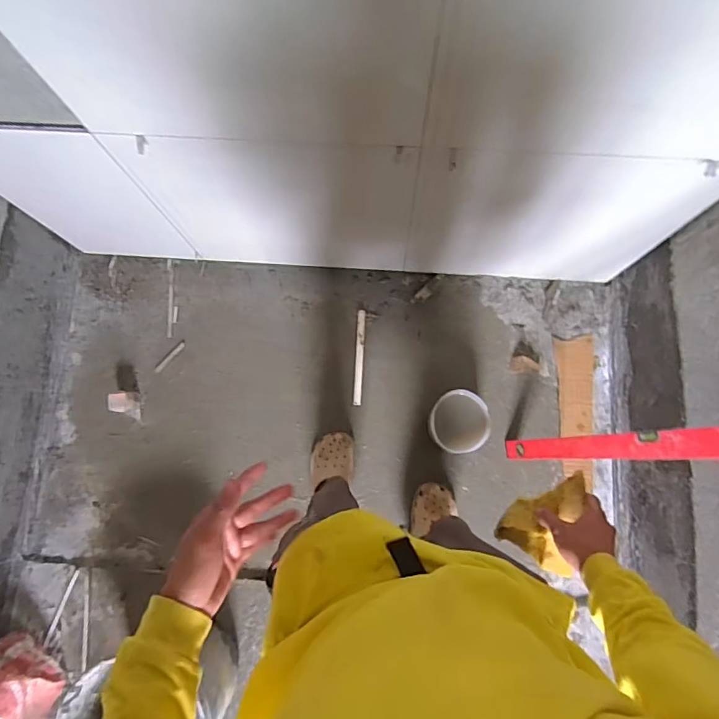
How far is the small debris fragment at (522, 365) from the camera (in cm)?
140.2
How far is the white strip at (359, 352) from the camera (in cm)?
143.4
